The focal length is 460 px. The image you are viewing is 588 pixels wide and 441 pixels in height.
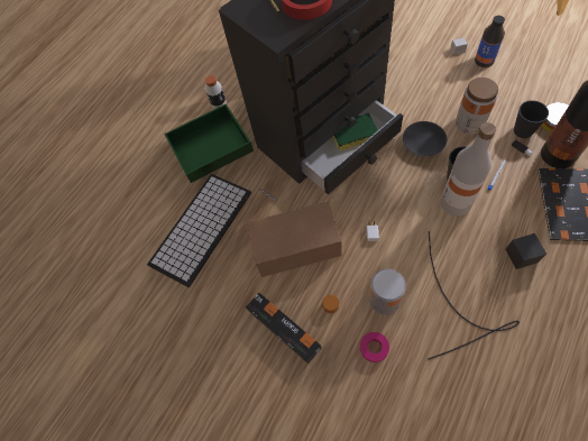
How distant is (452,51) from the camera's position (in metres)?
1.405

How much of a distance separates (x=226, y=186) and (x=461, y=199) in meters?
0.601

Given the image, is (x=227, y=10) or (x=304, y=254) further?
(x=304, y=254)

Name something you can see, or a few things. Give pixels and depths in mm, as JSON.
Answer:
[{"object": "tray", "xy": [209, 143], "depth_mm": 1344}, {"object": "book", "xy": [573, 204], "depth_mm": 1140}, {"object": "can", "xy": [386, 291], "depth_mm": 984}, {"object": "bottle", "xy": [214, 92], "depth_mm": 1341}]

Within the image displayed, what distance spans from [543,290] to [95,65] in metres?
1.477

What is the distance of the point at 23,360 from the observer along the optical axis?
110.7 cm

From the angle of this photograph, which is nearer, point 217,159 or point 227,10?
point 227,10

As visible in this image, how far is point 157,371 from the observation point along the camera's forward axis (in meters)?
1.064

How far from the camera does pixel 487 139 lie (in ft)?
3.034

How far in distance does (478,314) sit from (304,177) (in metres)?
0.549

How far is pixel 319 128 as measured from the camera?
1.117 meters

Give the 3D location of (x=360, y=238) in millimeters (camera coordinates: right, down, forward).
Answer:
(167, 45, 1165)

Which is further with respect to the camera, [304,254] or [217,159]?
[217,159]

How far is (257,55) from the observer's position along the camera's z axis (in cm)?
92.1

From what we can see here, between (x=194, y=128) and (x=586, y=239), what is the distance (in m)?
1.066

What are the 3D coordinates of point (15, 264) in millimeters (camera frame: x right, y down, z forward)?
(-737, 115, 1229)

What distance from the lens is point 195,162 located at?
51.90 inches

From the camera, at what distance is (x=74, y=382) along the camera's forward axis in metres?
1.072
